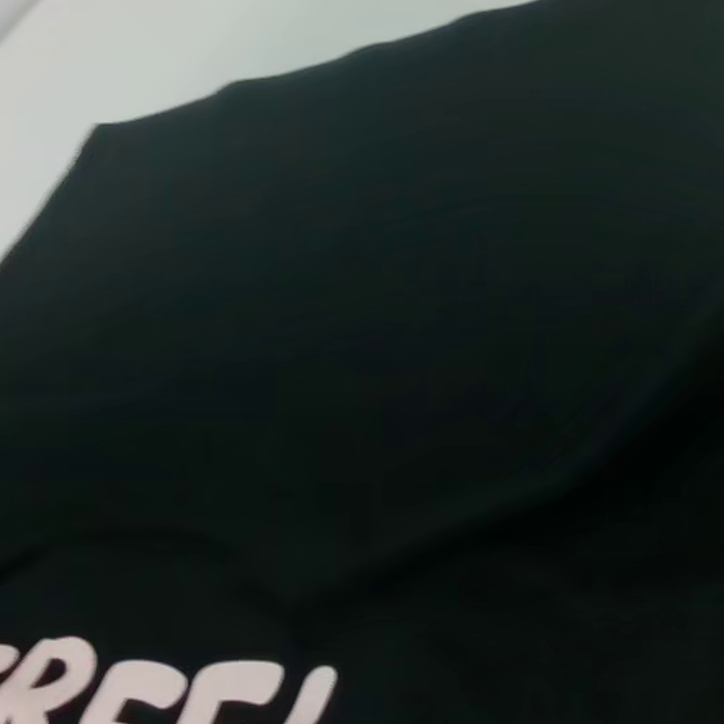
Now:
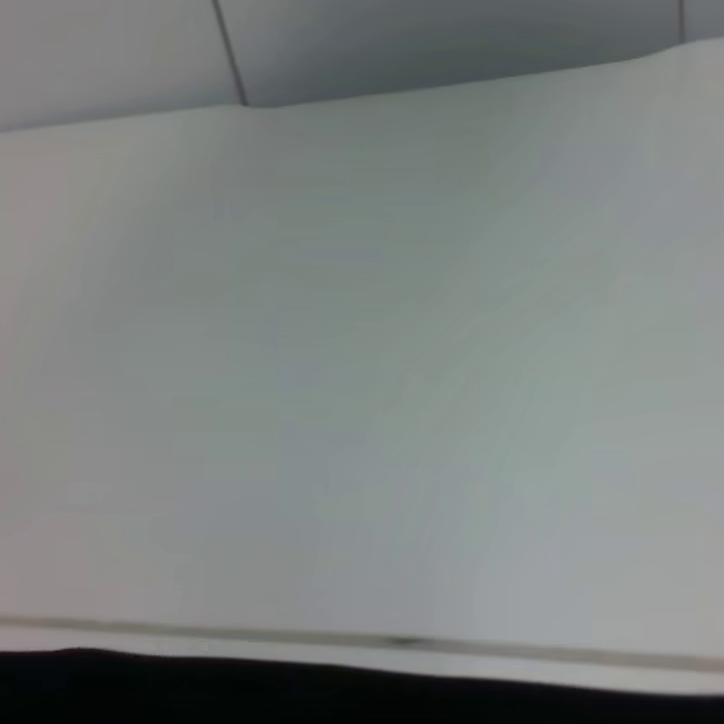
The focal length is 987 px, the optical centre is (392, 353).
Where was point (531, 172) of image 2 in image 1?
out of view
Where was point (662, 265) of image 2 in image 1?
out of view
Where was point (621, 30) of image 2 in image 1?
out of view
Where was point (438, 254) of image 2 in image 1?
out of view
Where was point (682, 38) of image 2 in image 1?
out of view
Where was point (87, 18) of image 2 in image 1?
out of view
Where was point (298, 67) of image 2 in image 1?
out of view
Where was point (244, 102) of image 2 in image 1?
out of view
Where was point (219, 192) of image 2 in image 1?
out of view
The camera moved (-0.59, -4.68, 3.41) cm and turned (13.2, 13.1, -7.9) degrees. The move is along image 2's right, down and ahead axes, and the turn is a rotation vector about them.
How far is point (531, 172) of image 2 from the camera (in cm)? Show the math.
In image 1: out of view, so can't triangulate
Estimated depth ~ 65.8 cm
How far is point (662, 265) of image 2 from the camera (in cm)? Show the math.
In image 1: out of view, so can't triangulate
Estimated depth ~ 52.6 cm
